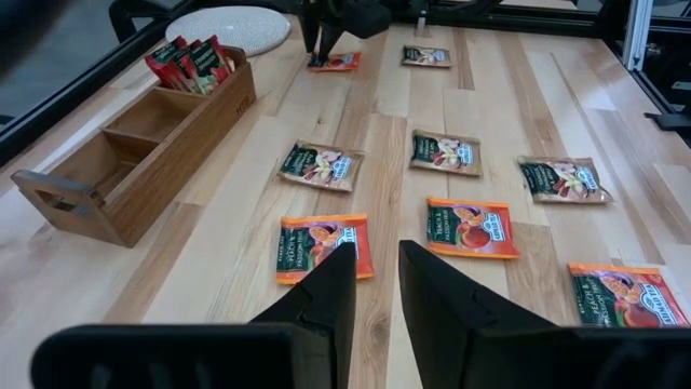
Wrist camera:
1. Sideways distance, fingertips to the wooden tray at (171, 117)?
left 0.207 m
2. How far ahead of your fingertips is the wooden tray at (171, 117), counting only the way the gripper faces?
0.295 m
